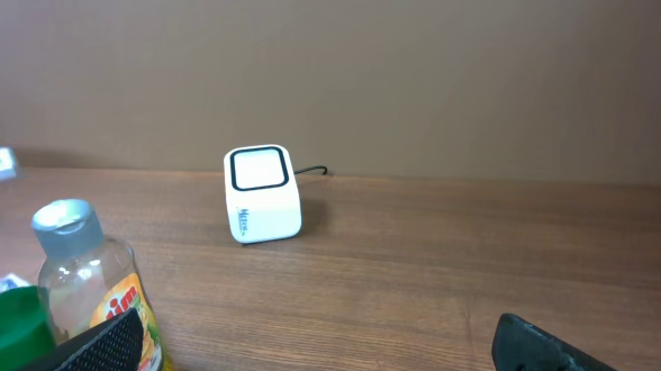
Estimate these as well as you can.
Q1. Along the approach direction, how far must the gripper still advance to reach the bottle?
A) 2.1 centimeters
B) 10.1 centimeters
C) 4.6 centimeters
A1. B

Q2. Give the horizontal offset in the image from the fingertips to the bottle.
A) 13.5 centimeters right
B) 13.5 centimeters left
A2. B

